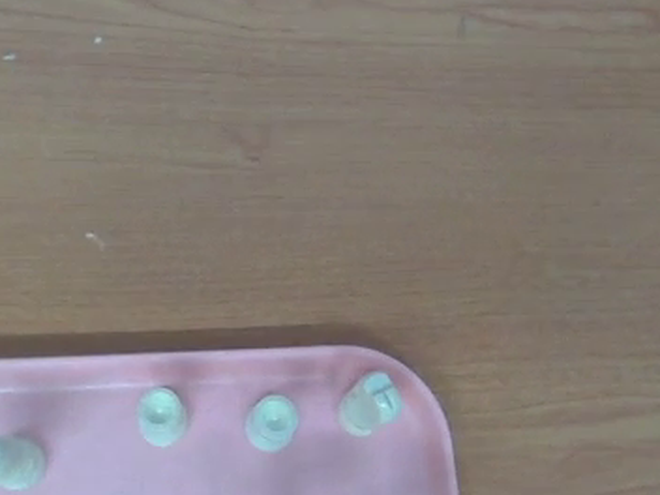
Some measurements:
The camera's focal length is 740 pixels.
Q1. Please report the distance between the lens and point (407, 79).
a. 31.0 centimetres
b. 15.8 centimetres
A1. a. 31.0 centimetres

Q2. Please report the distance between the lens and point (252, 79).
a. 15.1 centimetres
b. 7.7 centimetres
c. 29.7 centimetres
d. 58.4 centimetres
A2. c. 29.7 centimetres

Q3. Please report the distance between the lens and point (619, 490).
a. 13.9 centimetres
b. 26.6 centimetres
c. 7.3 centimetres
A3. b. 26.6 centimetres

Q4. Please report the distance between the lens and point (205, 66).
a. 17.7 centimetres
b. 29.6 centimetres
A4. b. 29.6 centimetres

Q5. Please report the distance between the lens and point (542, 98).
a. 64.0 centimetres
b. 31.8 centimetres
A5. b. 31.8 centimetres

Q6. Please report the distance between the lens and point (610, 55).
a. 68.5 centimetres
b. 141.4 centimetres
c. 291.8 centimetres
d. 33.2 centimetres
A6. d. 33.2 centimetres

